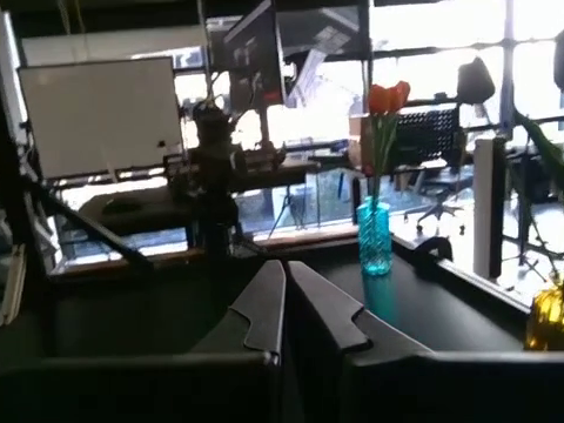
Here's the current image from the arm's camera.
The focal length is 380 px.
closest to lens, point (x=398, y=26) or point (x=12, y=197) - point (x=12, y=197)
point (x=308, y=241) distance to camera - 0.86 metres
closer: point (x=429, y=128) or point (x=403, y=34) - point (x=429, y=128)
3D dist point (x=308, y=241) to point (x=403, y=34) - 3.60 metres
